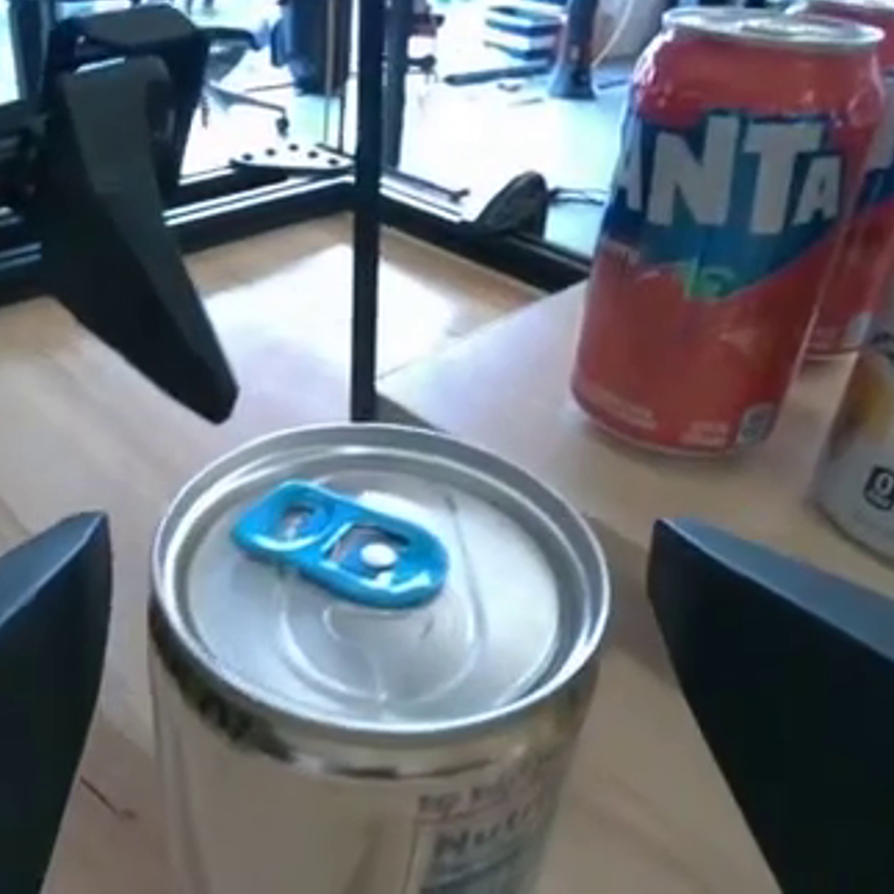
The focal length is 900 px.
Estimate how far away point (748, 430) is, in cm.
26.5
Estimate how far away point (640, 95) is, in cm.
24.2
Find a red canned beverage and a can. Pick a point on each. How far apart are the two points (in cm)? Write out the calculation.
Red canned beverage: at (759, 95), depth ≈ 21.8 cm
Can: at (377, 607), depth ≈ 10.7 cm
Offset across the image ≈ 14.1 cm
Depth offset = 21.8 − 10.7 = 11.1 cm
Total distance = √(offset across the image² + depth offset²) = √(14.1² + 11.1²) = 17.9 cm
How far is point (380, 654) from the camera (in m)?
0.102
